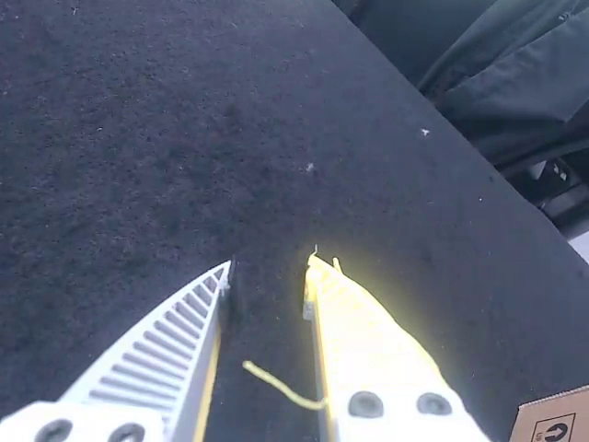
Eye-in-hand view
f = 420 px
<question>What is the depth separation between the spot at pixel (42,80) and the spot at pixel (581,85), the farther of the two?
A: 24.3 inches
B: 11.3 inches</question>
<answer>B</answer>
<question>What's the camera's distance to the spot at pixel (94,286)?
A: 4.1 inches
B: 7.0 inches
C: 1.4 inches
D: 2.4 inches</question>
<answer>B</answer>
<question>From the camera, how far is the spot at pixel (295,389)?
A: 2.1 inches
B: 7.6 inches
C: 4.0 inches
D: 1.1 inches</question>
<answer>B</answer>
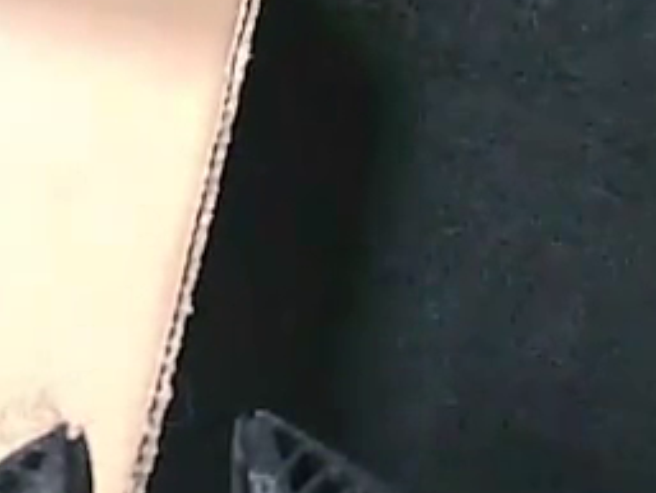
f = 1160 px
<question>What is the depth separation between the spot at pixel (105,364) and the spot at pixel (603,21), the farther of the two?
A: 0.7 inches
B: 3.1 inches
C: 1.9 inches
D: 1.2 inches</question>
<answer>D</answer>
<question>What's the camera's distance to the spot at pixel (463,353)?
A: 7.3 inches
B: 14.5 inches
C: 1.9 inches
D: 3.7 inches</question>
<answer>A</answer>
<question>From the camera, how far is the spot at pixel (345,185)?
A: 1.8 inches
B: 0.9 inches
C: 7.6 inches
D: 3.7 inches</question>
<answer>C</answer>
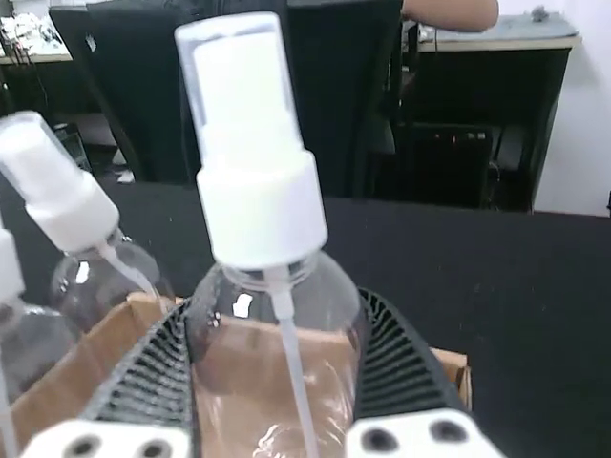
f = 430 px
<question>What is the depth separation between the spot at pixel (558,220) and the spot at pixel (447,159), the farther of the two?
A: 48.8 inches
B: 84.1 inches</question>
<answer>A</answer>
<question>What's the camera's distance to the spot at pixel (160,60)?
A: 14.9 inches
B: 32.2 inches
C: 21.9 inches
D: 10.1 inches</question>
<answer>C</answer>
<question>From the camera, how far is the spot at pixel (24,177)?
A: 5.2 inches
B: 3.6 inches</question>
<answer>A</answer>
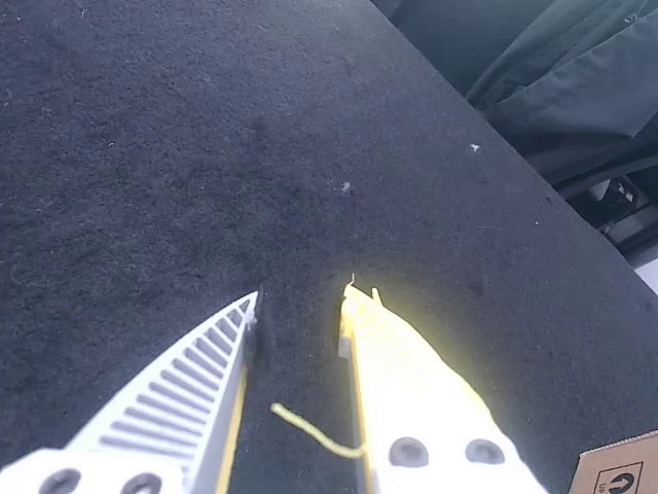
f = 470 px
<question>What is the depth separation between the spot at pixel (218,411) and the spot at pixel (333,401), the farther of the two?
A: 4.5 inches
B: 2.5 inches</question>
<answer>A</answer>
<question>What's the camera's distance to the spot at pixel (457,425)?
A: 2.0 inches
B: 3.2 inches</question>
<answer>B</answer>
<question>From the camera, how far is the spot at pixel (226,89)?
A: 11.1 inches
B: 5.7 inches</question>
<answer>A</answer>
